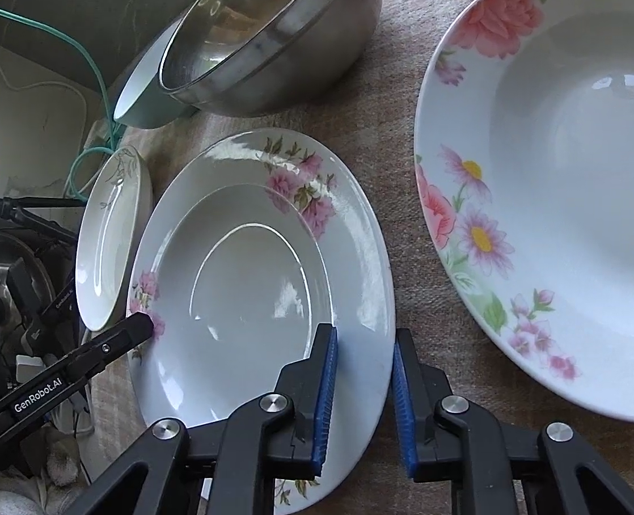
- From the surface at (429, 95), how far is the surface at (273, 447)?
a) 458 mm
b) 292 mm
c) 119 mm
d) 187 mm
- c
- What is the depth value of the surface at (273, 447)?
a) 40 mm
b) 70 mm
- b
- Check whether the surface at (429, 95) lies at a greater depth than the surface at (194, 263).
a) Yes
b) No
- b
- depth from camera for the surface at (133, 321)
a) 201 mm
b) 96 mm
- a
- So which is further, the surface at (404, 163) or the surface at (239, 342)?
a) the surface at (239, 342)
b) the surface at (404, 163)
- a
- The surface at (257, 155) is how far from the camera?
a) 90 mm
b) 171 mm
- b
- What's the length of the vector from the surface at (239, 342) to the surface at (257, 155)?
a) 97 mm
b) 168 mm
- a
